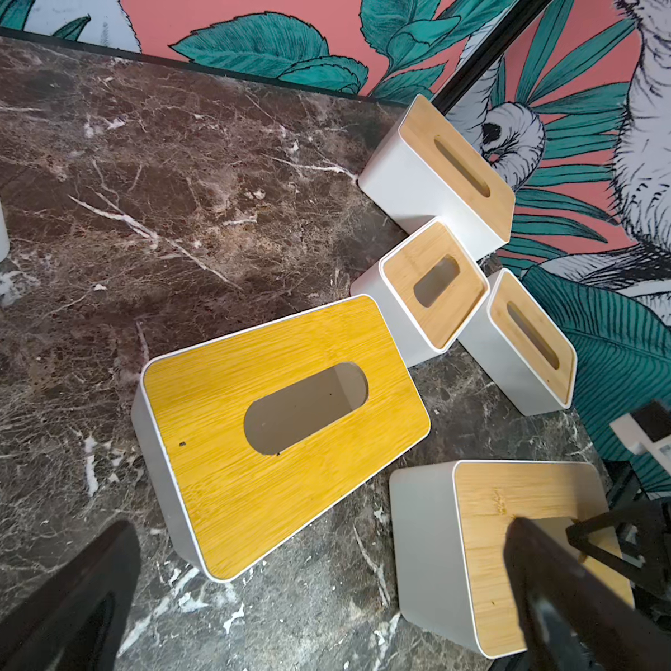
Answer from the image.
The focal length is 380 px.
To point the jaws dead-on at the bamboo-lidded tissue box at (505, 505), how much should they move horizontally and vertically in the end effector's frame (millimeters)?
right: 166 millimeters, then down: 196 millimeters
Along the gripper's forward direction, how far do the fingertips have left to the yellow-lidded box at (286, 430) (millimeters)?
133 millimeters
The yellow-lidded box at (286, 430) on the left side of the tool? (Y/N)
Y
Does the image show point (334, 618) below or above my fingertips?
below
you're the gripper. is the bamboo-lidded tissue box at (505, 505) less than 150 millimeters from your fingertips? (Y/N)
N
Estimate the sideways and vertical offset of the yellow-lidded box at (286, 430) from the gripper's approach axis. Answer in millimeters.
left: 22 millimeters, then down: 84 millimeters
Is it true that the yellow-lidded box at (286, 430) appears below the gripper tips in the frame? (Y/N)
N
